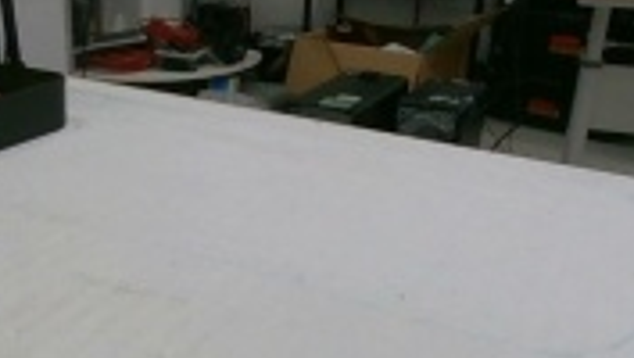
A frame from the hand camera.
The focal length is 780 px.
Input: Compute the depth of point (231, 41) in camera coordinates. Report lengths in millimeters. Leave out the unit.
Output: 3170
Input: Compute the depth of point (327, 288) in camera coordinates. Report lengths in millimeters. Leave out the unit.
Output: 288
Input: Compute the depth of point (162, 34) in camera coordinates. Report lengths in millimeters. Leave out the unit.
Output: 2957
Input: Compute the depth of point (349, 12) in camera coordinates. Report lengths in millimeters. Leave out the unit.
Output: 3348
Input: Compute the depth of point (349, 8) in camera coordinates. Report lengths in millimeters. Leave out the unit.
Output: 3345
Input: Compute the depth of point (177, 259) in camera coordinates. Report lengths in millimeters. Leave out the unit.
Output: 303
